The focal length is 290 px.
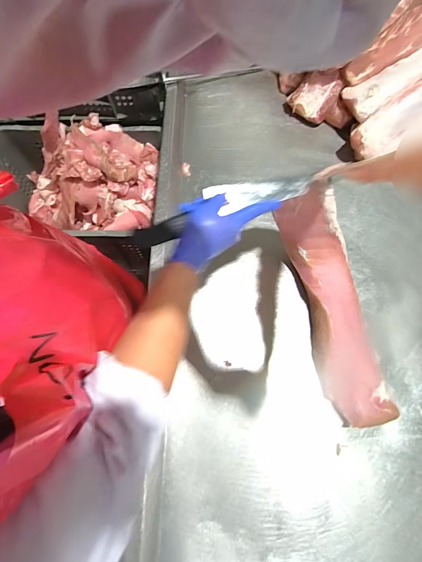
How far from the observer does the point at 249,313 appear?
0.599 meters

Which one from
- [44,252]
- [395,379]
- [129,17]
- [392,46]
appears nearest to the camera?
[129,17]

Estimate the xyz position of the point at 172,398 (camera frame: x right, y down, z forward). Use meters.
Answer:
(-0.071, 0.215, 0.536)

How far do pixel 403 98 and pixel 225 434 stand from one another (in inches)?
31.24

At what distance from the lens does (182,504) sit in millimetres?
486

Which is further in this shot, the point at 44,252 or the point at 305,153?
the point at 305,153

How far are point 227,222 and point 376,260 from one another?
41.2 centimetres

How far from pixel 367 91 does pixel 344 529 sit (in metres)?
0.894

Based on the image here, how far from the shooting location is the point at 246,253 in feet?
2.096

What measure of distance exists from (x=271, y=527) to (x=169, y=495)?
0.173 m

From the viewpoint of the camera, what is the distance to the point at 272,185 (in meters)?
0.450

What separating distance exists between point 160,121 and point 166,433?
809 mm

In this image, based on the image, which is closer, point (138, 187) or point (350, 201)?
point (350, 201)

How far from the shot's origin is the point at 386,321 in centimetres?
59.1

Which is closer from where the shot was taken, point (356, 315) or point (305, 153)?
point (356, 315)

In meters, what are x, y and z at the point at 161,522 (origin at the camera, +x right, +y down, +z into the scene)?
(-0.082, 0.394, 0.478)

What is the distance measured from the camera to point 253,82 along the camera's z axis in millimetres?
814

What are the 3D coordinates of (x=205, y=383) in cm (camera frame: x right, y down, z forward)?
(-1.0, 19.1, 54.6)

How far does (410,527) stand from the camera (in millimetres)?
472

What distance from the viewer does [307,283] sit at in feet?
1.886

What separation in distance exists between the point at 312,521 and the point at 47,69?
2.106ft

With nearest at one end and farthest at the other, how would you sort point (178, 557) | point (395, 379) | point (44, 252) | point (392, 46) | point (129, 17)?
point (129, 17), point (44, 252), point (178, 557), point (395, 379), point (392, 46)

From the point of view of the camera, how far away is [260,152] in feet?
2.438
